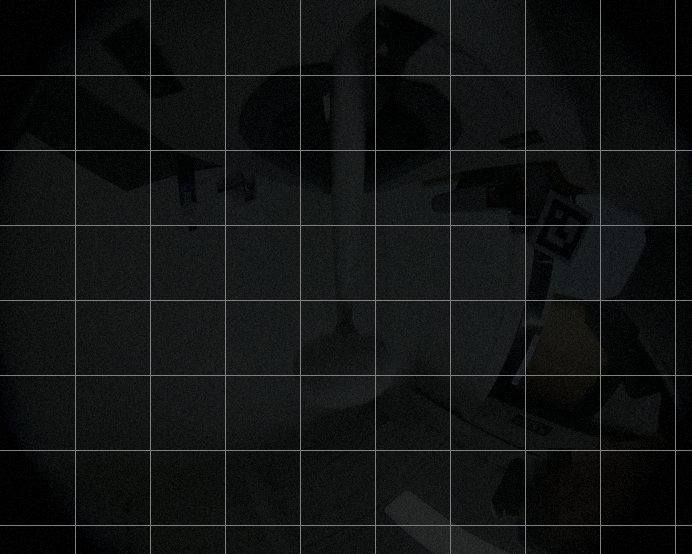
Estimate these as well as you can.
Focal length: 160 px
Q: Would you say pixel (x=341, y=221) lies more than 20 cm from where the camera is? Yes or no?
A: No.
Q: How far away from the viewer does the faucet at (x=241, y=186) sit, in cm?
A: Approx. 57 cm.
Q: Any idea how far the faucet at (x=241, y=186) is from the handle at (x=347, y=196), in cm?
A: Approx. 72 cm.
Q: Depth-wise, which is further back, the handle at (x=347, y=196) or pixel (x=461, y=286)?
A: Pixel (x=461, y=286).
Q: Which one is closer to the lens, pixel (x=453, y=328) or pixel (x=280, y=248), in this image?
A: Pixel (x=280, y=248).
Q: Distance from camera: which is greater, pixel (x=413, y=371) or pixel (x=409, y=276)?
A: Pixel (x=413, y=371).
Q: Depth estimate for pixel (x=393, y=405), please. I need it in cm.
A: Approx. 134 cm.
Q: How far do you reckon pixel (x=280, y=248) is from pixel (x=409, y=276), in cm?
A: Approx. 80 cm.
